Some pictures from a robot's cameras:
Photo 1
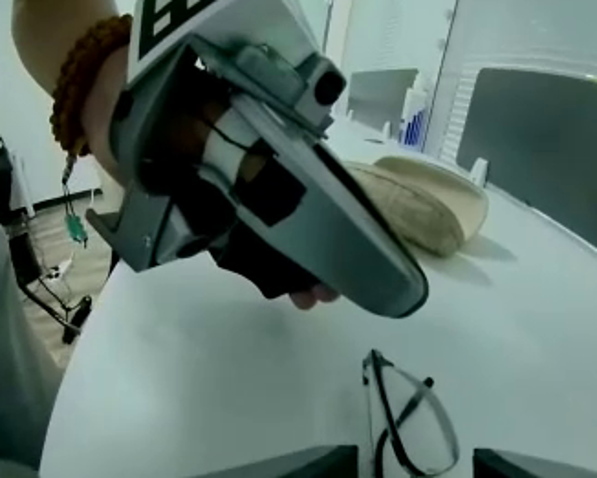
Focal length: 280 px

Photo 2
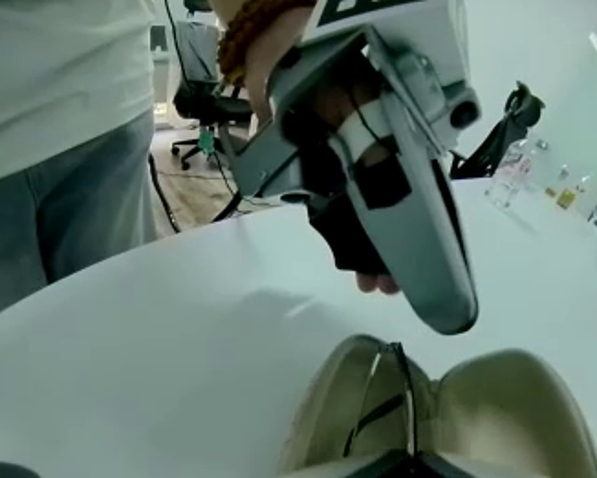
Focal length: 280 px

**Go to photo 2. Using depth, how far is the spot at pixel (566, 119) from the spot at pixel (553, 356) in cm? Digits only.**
210.7

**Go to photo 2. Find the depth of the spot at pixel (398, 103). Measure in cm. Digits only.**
11.1

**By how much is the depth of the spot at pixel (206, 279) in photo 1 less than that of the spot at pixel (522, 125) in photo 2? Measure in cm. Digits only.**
71.1

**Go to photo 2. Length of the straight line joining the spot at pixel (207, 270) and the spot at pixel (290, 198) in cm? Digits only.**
12.4

